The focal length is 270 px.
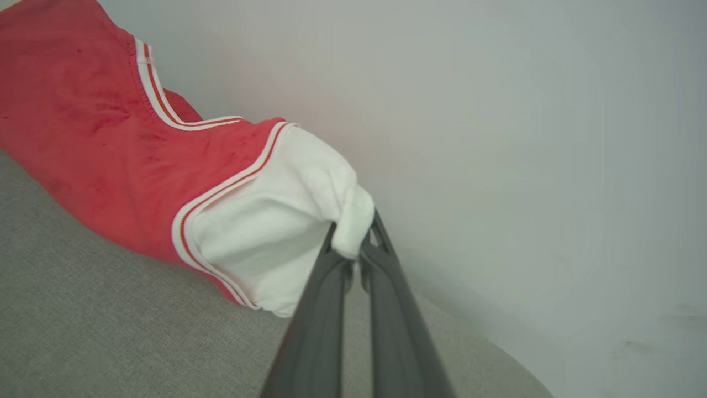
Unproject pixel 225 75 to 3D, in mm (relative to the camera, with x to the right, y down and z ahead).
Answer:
(-182, -173, 379)

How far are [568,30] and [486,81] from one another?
73mm

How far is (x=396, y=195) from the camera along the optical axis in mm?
392

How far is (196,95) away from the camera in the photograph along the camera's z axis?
0.422m

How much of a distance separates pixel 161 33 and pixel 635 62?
0.555m

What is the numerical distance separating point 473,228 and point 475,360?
164 mm

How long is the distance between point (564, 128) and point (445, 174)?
129 millimetres

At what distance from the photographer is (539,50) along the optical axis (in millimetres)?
236

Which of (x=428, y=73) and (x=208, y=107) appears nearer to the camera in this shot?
(x=428, y=73)

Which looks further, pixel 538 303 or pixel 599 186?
pixel 538 303

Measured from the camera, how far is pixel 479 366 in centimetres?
30.5

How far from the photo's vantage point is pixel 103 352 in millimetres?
181

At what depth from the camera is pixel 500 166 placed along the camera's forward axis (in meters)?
0.313

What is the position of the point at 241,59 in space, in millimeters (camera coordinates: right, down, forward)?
(-148, -182, 354)

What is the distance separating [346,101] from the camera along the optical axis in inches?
13.15

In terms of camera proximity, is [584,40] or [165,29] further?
[165,29]

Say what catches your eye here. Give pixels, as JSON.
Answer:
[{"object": "garment", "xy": [111, 144]}]

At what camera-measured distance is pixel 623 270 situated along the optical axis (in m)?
0.333
